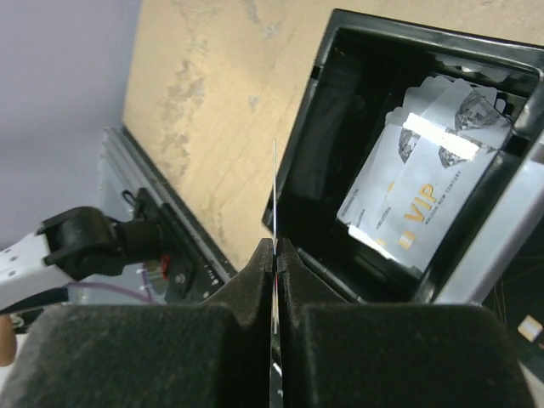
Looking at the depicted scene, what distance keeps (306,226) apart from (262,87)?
0.17 meters

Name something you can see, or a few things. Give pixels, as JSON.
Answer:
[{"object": "thin card", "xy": [274, 191]}]

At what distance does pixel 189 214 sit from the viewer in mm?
471

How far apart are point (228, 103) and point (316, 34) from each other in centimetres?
13.6

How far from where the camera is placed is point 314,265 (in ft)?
0.81

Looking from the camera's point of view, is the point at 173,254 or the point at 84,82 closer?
the point at 173,254

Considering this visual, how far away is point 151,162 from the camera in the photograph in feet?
1.80

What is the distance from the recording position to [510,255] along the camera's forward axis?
136 mm

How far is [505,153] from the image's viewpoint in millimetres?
130

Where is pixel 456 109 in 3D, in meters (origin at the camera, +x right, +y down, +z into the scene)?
(0.107, -0.059, 0.197)

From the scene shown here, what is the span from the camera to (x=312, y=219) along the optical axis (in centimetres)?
25.3

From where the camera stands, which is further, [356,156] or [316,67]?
[356,156]

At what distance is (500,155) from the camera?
131 millimetres

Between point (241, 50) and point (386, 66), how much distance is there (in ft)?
0.66

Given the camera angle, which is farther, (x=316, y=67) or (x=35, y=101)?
(x=35, y=101)

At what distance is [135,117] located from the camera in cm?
57.8

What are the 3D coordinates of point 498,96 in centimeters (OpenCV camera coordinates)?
(12.3, -6.2, 18.3)

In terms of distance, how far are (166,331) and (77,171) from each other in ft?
2.48
